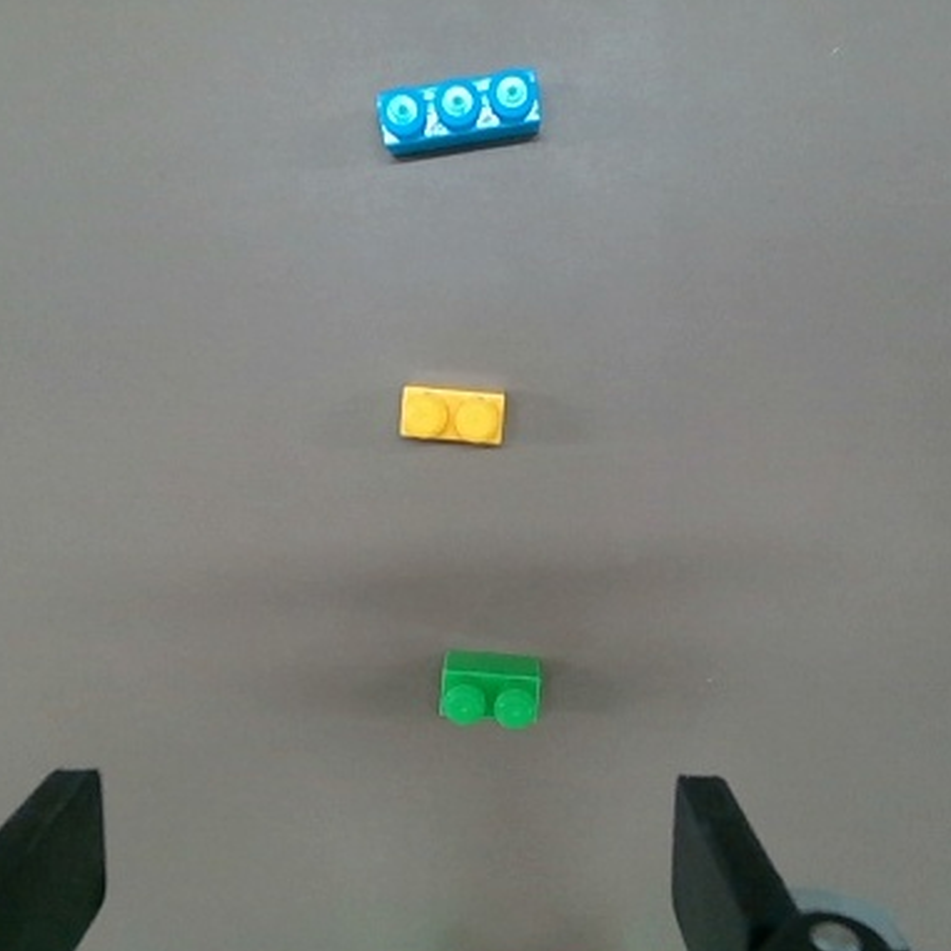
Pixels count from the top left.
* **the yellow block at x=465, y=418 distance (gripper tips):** 17.1 inches
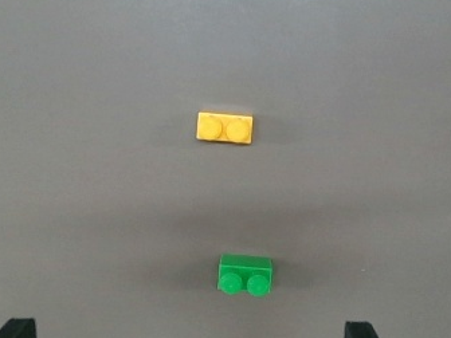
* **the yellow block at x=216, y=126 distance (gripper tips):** 17.1 inches
